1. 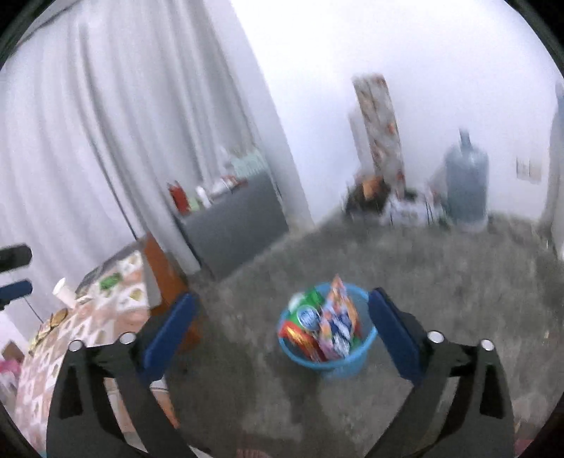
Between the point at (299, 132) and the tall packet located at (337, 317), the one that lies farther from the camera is the point at (299, 132).
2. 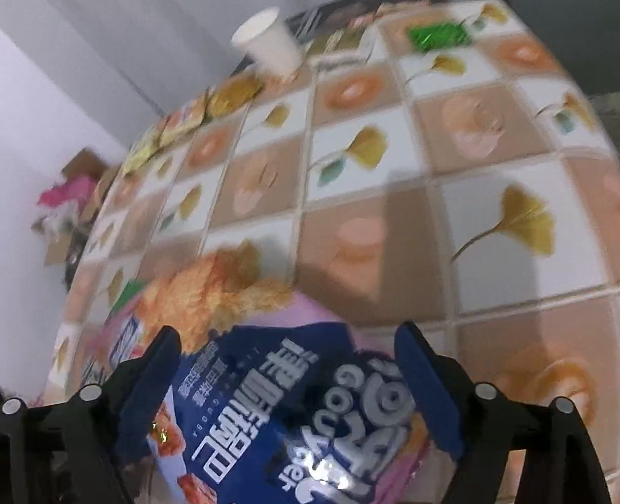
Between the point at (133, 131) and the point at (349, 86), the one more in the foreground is the point at (349, 86).
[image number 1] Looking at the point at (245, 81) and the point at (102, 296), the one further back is the point at (245, 81).
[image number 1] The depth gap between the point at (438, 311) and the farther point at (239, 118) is 31 inches.
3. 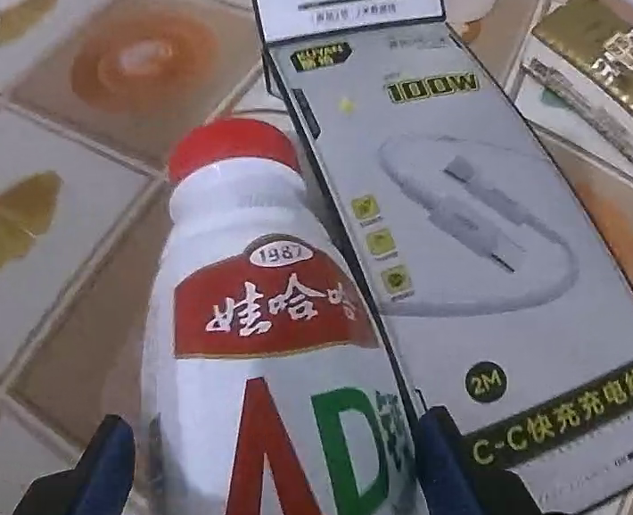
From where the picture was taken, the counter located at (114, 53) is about 9 inches away.
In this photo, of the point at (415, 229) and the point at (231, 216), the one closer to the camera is the point at (231, 216).
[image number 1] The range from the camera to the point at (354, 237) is 44 inches.
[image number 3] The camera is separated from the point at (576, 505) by 5 inches.
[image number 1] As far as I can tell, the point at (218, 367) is 27 inches from the camera.
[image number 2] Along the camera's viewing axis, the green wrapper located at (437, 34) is 10 inches out.
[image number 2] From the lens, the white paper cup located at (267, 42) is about 12 inches away.
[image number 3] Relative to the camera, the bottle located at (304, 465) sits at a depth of 4 inches.
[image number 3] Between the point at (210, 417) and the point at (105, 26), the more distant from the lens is the point at (105, 26).
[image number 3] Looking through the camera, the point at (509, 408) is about 5 inches away.
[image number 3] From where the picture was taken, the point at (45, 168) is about 8 inches away.
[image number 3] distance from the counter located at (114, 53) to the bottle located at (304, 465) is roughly 8 inches
